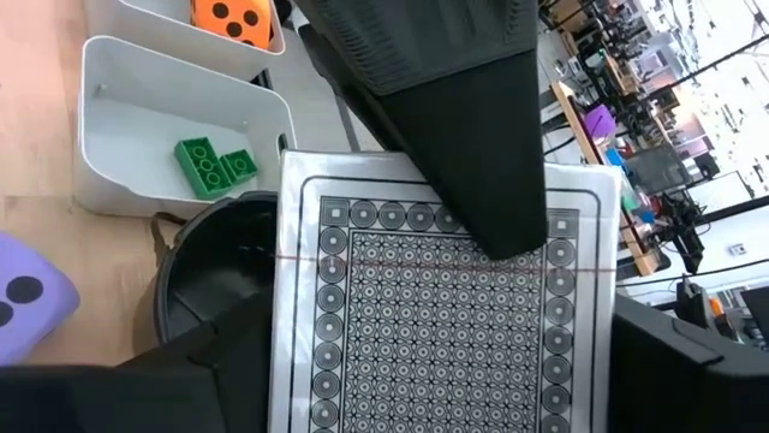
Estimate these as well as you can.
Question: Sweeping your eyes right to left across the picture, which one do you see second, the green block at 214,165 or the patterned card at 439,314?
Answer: The green block.

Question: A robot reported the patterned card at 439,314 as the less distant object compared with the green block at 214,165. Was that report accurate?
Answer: Yes.

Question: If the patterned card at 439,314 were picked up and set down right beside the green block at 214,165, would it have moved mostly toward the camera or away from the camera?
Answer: Away from the camera.

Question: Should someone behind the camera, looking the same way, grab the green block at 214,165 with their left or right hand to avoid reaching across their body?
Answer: Left.

